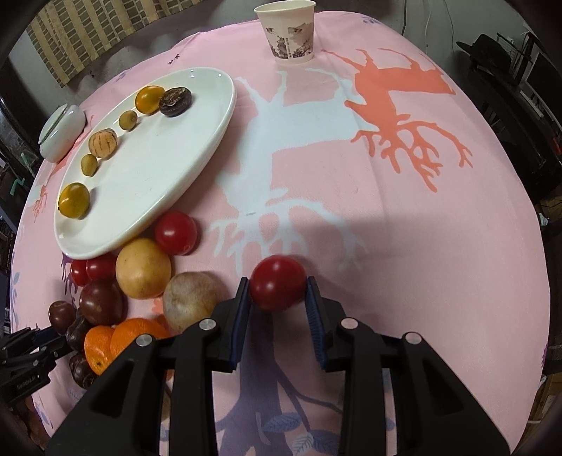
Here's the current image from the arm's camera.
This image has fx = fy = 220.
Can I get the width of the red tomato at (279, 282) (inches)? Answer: Best guess: 1.2 inches.
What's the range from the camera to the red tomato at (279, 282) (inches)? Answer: 4.2 inches.
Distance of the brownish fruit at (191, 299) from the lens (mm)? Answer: That's 105 millimetres.
